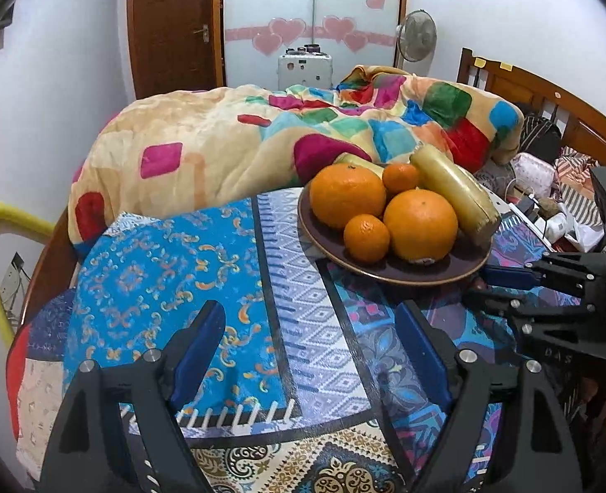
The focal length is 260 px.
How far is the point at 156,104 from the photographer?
525 millimetres

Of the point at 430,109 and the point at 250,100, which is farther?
the point at 250,100

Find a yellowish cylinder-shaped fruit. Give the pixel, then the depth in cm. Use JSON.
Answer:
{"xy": [455, 190], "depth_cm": 18.2}

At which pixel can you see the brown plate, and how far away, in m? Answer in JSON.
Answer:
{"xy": [447, 273], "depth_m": 0.173}

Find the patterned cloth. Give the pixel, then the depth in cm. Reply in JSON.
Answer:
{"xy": [161, 267], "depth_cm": 20.1}

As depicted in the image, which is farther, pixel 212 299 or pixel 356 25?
pixel 356 25

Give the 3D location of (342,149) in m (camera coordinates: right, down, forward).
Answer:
(0.069, -0.169, 0.418)

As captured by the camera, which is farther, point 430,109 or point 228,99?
point 228,99

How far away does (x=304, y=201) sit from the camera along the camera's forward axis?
242 millimetres

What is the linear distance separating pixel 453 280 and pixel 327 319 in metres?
0.095

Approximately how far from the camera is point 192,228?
0.236 m

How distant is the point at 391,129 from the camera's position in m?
0.540

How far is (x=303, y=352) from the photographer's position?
0.500 ft

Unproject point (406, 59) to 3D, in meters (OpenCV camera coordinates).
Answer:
(0.716, -1.296, 1.304)

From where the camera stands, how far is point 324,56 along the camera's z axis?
4.377ft

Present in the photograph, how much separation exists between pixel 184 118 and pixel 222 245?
0.503m

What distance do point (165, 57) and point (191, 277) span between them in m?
2.611

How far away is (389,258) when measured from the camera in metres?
0.197

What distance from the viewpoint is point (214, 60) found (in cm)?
142.0

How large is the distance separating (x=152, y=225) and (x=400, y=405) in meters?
0.276
